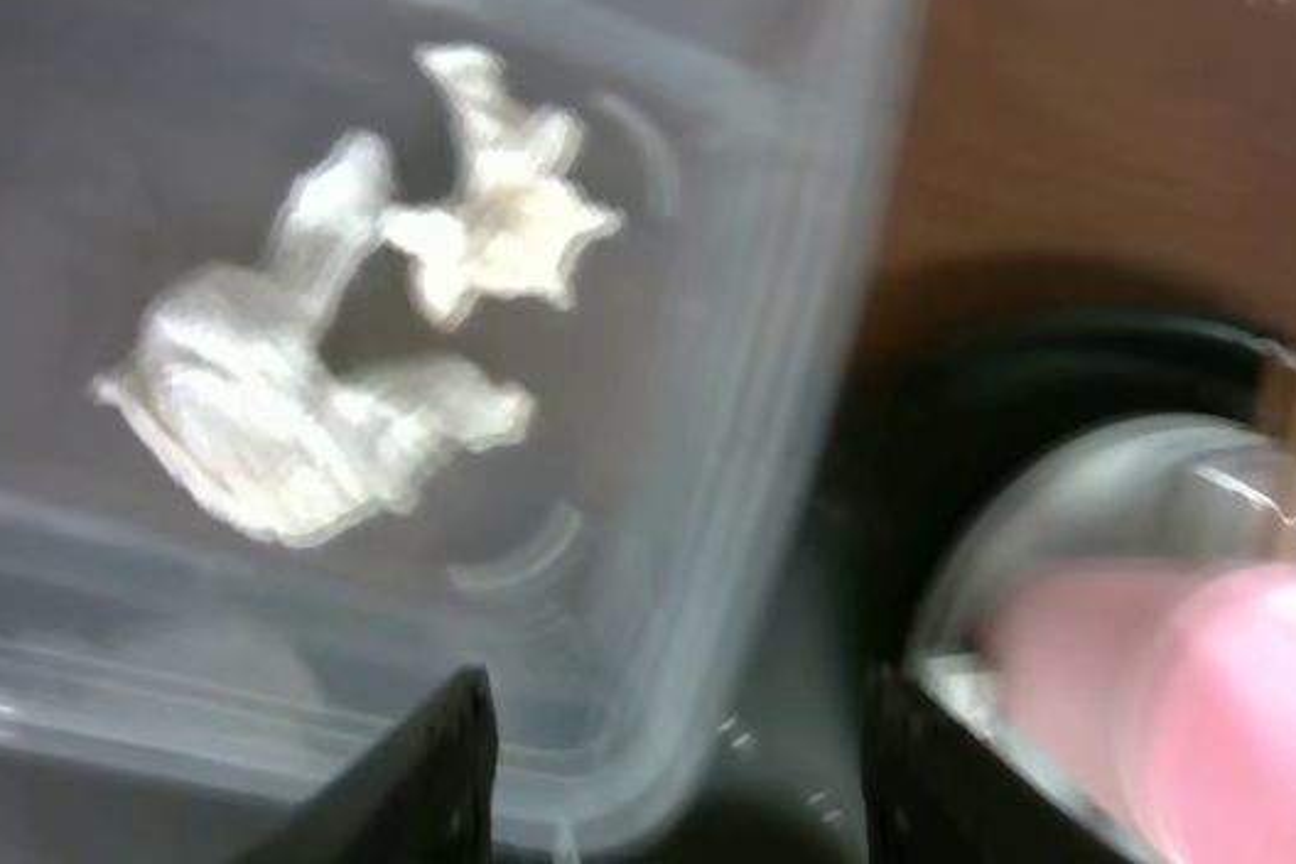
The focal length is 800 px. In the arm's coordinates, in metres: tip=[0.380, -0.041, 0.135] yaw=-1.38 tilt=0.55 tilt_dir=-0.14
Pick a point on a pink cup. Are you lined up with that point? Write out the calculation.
Pink cup: at (1218, 693)
Spot straight below the gripper: (585, 565)
Offset right in the image ≈ 0.135 m
Offset up in the image ≈ -0.020 m
Image right, in the arm's axes = (cos(yaw), sin(yaw)) = (cos(-1.38), sin(-1.38)) = (0.190, -0.982)
Image up, in the arm's axes = (-sin(yaw), cos(yaw)) = (0.982, 0.190)
Move = offset right * image right + offset up * image up = 0.135 * (0.190, -0.982) + (-0.020) * (0.982, 0.190) = (0.006, -0.136) m
Goal = tip + move = (0.380, -0.041) + (0.006, -0.136) = (0.386, -0.177) m
Distance to move = sqrt(0.006^2 + (-0.136)^2) = 0.136 m
Lined up (within 0.02 m)? 0.136 >= 0.02, so no
